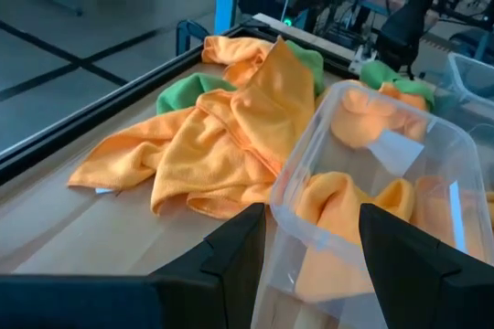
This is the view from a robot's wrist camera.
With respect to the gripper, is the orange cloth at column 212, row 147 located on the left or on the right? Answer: Left
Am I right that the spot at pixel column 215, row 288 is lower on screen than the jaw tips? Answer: Yes
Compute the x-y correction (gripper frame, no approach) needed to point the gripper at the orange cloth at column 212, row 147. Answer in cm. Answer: 11.8cm left; 6.0cm down
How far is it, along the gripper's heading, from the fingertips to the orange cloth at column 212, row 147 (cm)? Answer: 30.1cm
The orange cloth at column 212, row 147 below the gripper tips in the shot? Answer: No
